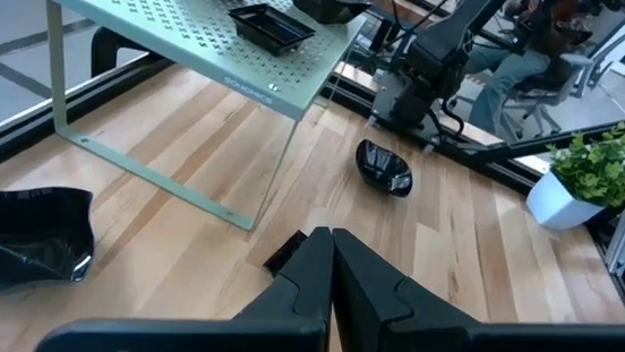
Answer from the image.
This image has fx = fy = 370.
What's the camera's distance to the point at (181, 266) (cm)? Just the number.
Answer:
31.6
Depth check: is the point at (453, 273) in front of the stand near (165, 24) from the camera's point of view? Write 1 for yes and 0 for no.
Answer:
0
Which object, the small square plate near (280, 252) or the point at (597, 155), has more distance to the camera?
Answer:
point at (597, 155)
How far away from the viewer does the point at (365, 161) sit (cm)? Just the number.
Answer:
50.8
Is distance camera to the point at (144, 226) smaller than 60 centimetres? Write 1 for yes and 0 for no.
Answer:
1
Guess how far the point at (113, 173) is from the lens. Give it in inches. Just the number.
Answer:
14.2
